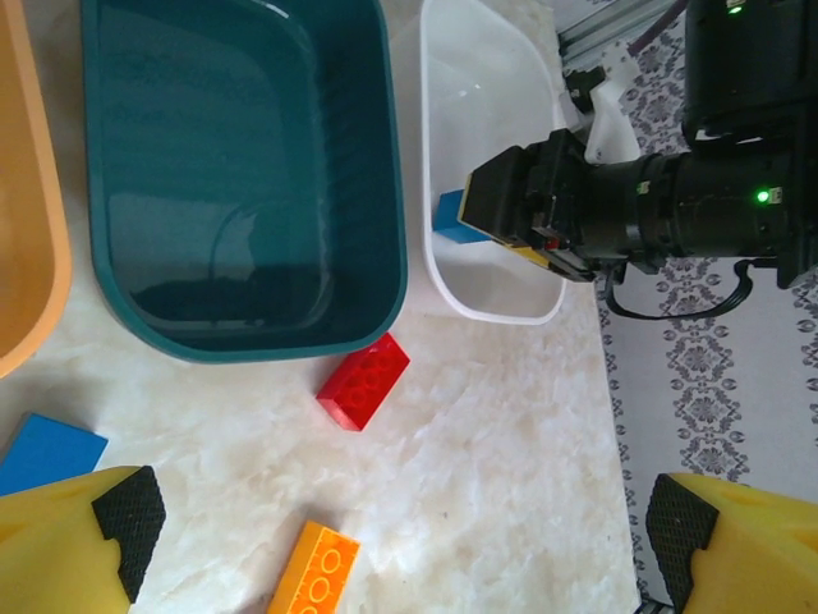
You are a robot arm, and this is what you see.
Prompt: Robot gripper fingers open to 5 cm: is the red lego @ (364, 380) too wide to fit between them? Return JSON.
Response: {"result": false}

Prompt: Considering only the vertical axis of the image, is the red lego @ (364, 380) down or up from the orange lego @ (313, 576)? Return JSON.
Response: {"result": "up"}

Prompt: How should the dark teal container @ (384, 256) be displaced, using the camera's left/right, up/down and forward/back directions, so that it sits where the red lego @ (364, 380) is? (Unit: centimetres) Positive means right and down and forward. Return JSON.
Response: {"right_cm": -1.3, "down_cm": 7.8, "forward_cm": 2.1}

